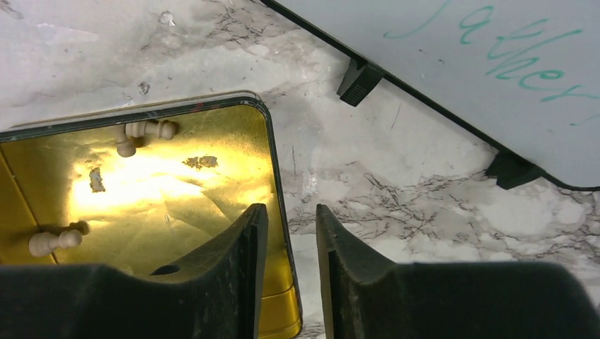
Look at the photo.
Q1. Looking at this photo, would you say pixel (511, 227) is nearer to the camera than pixel (288, 313)?
A1. no

Q2. Range to pixel (495, 82)? Measure in meters.
A2. around 0.176 meters

Q3. Estimate how far pixel (462, 104) lies from pixel (63, 111) in the physical scene. Measure in meters.
A3. around 0.257 meters

Q4. Depth of pixel (284, 281) from the viewer? Measure in meters.
A4. around 0.251 meters

Q5. How far are pixel (284, 281) and pixel (511, 227) from each other? Measure in meters.
A5. around 0.216 meters

